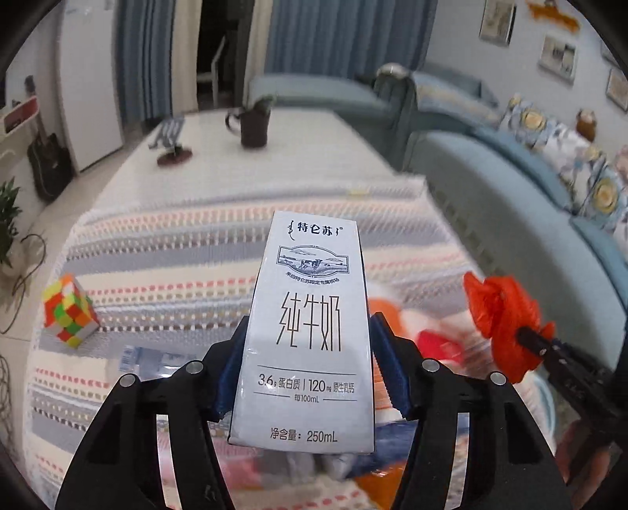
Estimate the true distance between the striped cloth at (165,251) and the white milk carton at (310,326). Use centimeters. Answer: Around 27.5 centimeters, point to point.
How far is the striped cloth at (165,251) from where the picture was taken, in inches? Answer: About 11.2 inches from the camera.
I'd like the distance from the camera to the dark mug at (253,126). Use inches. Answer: Around 19.3 inches.
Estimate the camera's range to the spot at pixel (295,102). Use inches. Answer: I'd say 35.8 inches.
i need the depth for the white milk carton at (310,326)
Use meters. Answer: I'd say 0.102 meters.
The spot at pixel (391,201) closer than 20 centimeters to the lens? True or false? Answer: false
